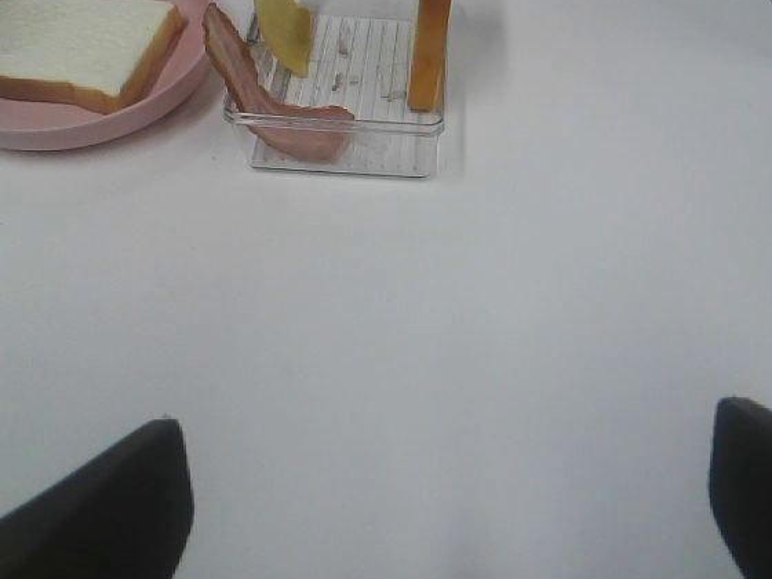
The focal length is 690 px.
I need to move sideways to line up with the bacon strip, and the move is 4.7 in to the left.
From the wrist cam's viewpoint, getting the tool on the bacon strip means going up.
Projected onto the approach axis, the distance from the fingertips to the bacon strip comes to 13.1 in.
